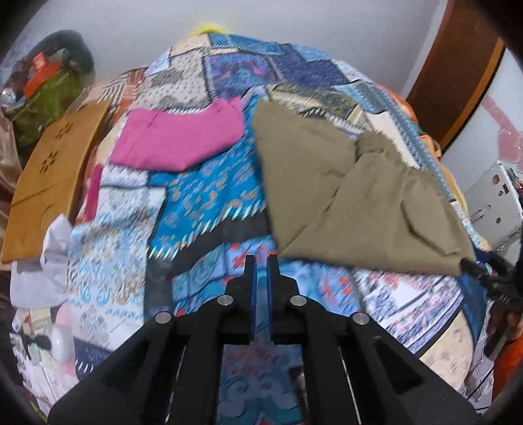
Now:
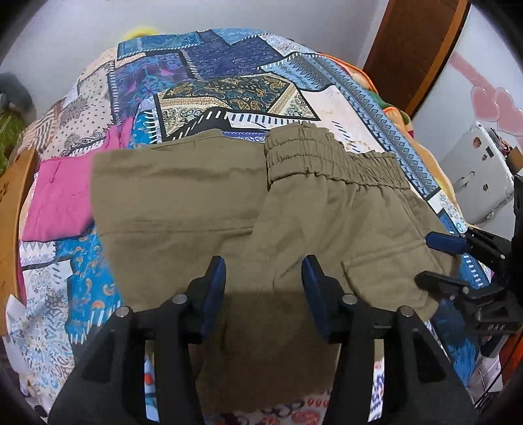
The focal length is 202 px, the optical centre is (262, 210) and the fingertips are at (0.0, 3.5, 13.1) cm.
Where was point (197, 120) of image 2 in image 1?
[307, 112]
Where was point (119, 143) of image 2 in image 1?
[235, 112]
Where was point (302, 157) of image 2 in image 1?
[380, 153]
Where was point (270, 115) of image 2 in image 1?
[349, 122]
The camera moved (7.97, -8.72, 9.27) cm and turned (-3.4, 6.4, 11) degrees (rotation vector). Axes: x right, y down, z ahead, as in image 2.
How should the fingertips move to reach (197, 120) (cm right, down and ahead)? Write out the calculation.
In image 1: (307, 112)
Lens distortion: too large to triangulate
Estimated depth ~ 19.3 cm
Right of the camera ~ -7.0 cm
Down from the camera ~ -9.7 cm
Offset = (right, down, depth) - fingertips = (-7.0, -9.7, 19.3) - (0.0, 3.5, 13.1) = (-7.0, -13.2, 6.2) cm
If I closed now, would that point be between the fingertips? no
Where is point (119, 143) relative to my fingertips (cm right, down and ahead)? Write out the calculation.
In image 1: (235, 112)
Lens distortion: too large to triangulate
Estimated depth ~ 21.7 cm
Right of the camera ~ -20.0 cm
Down from the camera ~ -9.4 cm
Offset = (right, down, depth) - fingertips = (-20.0, -9.4, 21.7) - (0.0, 3.5, 13.1) = (-20.0, -12.9, 8.6) cm
If I closed now, would that point be between the fingertips? no
